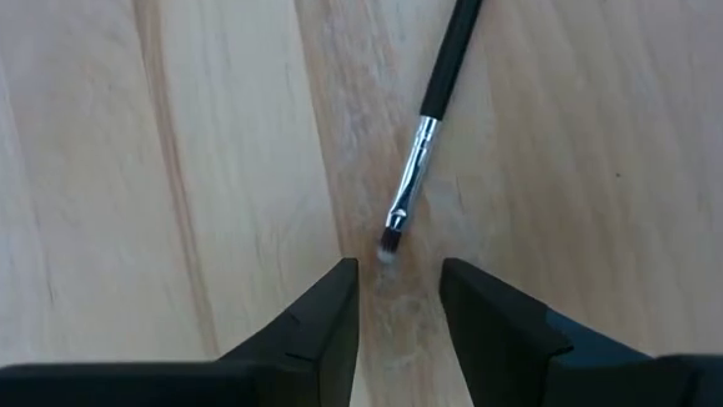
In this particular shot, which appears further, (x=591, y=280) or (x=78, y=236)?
(x=78, y=236)

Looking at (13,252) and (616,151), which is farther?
(13,252)

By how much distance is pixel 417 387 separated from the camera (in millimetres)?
103

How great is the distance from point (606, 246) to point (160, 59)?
0.12m

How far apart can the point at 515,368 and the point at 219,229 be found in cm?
7.9

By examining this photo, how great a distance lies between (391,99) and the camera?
0.329 feet

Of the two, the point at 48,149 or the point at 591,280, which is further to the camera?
the point at 48,149

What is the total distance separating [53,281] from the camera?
0.12 m

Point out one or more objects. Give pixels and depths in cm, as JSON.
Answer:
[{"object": "flat-lying brush", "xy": [428, 120], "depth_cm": 9.9}]

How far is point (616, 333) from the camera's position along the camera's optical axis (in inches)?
3.75

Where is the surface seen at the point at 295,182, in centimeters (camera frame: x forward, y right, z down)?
(10.5, -1.7, -0.5)

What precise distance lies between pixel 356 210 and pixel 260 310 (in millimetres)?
38

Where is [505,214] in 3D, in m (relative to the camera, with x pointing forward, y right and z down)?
(0.098, 0.035, 0.003)

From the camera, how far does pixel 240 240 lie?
0.11m

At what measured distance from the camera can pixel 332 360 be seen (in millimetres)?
68

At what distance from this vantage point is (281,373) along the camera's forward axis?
4.3cm

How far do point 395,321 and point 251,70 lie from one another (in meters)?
0.07

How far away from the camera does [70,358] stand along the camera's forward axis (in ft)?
0.39
